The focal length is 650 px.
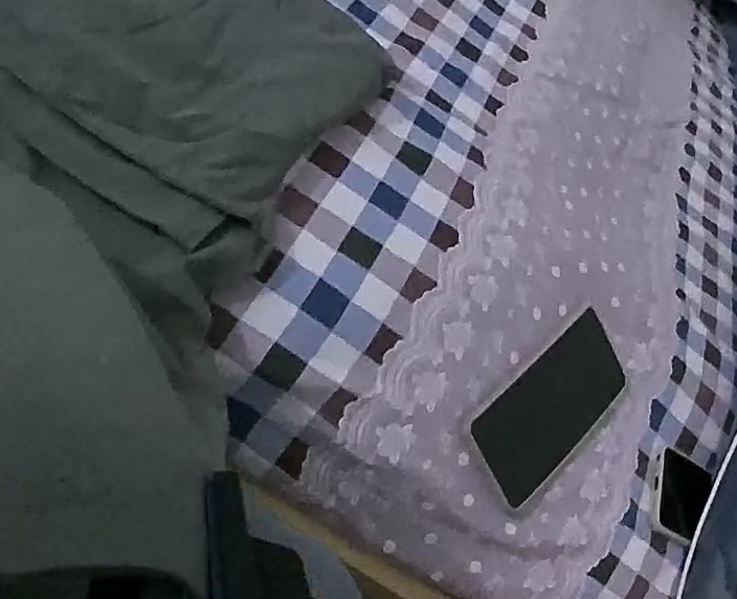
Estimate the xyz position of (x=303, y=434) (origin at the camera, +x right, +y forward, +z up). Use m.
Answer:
(-0.041, 0.410, -0.087)

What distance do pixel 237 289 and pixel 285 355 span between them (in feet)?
0.163

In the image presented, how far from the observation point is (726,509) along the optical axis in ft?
1.542

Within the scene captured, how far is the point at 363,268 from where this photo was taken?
1.381 ft

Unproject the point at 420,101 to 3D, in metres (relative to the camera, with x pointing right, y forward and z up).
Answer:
(0.048, 0.515, 0.161)

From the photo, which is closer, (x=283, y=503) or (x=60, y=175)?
(x=60, y=175)

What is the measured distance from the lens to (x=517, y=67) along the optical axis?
2.007 ft

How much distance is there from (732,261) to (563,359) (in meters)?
0.354

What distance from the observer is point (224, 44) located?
41.8cm

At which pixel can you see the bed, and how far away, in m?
[520, 184], 0.525 m

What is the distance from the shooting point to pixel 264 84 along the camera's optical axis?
0.423 metres

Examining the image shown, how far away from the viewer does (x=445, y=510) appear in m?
0.426

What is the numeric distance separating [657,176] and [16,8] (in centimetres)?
64.6

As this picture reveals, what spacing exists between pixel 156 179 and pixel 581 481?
1.217 ft

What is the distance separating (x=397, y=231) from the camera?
44.4 centimetres

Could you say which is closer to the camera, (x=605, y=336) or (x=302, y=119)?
(x=302, y=119)

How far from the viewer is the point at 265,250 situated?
396 mm
